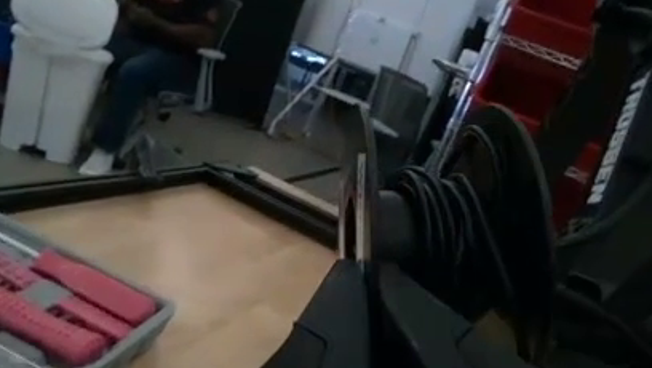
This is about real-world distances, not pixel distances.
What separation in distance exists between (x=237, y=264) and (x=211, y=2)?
2.48 m

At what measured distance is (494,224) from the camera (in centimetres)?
12.6

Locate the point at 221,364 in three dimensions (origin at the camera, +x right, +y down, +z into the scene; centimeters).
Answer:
(-7.3, 12.6, 35.9)

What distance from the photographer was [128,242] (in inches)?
18.68

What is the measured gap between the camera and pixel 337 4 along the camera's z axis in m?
4.06

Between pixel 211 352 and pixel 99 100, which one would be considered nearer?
pixel 211 352

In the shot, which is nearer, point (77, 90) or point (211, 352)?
point (211, 352)

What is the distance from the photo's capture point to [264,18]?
380.7cm

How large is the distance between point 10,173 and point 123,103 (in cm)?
61.1

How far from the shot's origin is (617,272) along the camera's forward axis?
301mm

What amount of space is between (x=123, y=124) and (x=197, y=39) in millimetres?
579

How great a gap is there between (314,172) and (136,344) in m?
3.48

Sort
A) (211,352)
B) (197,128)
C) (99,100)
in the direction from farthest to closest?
1. (197,128)
2. (99,100)
3. (211,352)

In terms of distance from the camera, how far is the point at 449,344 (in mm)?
69

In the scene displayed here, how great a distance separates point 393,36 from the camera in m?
4.00

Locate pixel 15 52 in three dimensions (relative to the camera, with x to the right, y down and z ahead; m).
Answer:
(-1.484, -0.629, 2.471)

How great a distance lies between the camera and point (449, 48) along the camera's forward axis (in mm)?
3929

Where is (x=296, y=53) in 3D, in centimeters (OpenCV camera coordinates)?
(-23.7, -104.2, 418.3)

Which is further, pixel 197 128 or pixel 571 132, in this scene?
pixel 197 128

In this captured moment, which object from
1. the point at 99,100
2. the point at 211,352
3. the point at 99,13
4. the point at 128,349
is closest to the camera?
the point at 128,349

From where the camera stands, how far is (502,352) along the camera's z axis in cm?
6.7

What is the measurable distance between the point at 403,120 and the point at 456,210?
3.47 m
